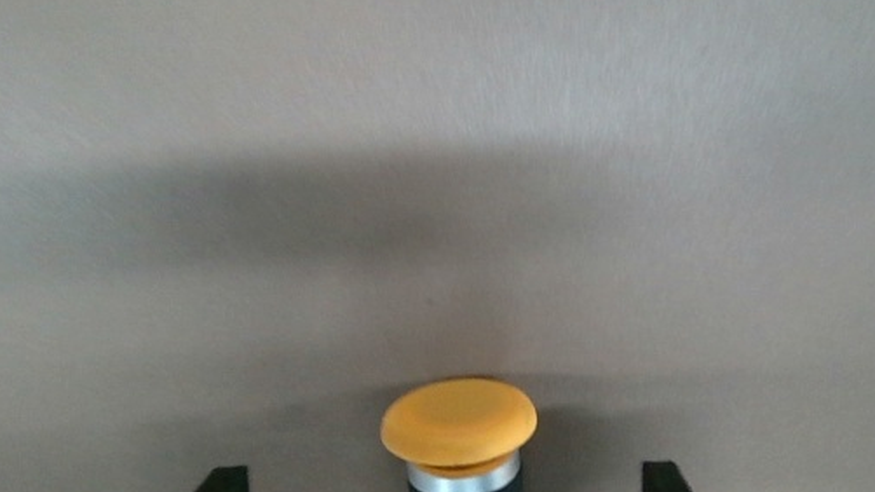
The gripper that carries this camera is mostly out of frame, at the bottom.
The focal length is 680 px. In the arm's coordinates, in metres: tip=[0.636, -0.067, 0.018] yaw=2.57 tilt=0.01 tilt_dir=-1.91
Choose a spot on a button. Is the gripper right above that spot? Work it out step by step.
Button: pixel (457, 426)
Spot straight below the gripper: (445, 477)
Error right in the image: about 0.003 m
Error up in the image: about 0.010 m
Image right, in the arm's axes = (cos(yaw), sin(yaw)) = (cos(2.57), sin(2.57)) = (-0.841, 0.541)
Image up, in the arm's axes = (-sin(yaw), cos(yaw)) = (-0.541, -0.841)
Move = error right * image right + error up * image up = 0.003 * (-0.841, 0.541) + 0.010 * (-0.541, -0.841) = (-0.008, -0.007) m
Target = tip + move = (0.636, -0.067) + (-0.008, -0.007) = (0.628, -0.074) m
Length of the move = sqrt((-0.008)^2 + (-0.007)^2) = 0.011 m
Lined up (within 0.02 m)? 0.011 < 0.02, so yes
